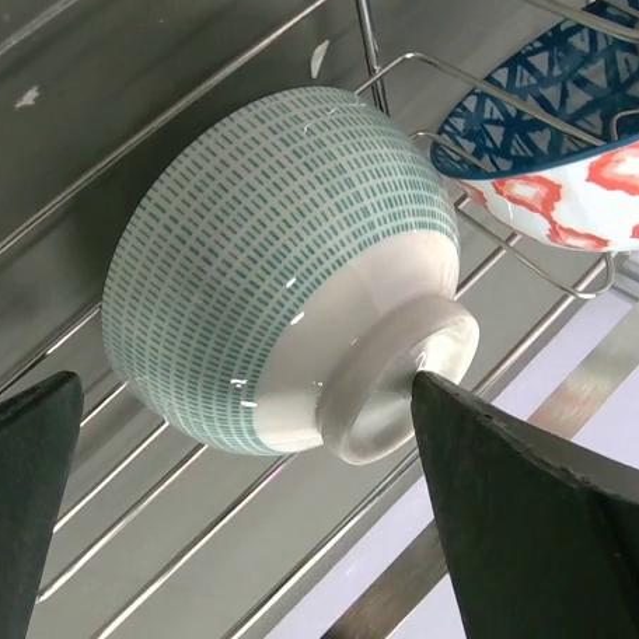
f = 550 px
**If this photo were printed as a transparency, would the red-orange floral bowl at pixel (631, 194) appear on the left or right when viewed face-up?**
right

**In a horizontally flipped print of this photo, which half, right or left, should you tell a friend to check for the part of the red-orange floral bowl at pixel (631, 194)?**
left

